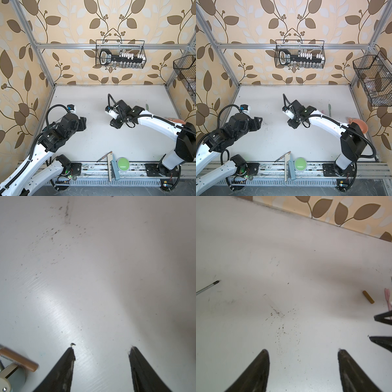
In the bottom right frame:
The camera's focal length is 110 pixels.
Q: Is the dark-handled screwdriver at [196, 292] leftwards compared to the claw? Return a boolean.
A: true
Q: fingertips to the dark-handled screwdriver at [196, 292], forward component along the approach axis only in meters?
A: 0.196 metres
